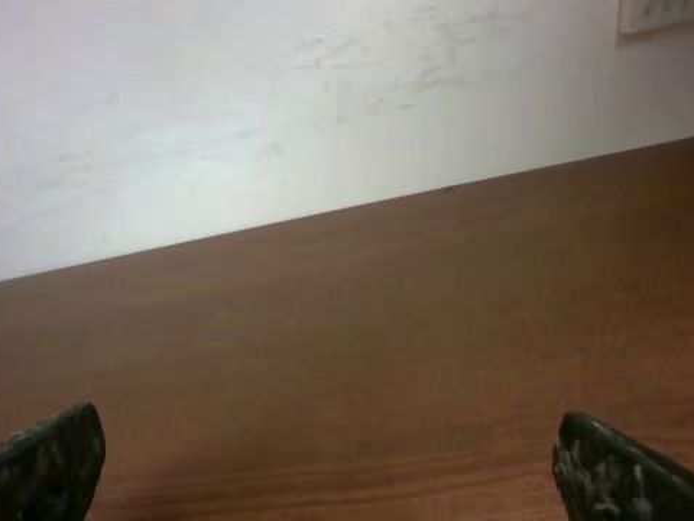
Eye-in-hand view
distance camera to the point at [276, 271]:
52 cm
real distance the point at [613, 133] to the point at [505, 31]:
20 cm
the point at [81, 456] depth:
9 cm
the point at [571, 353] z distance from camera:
33 cm
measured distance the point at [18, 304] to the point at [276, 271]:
35 cm
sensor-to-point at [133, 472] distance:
32 cm
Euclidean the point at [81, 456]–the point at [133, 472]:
27 cm
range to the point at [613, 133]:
60 cm
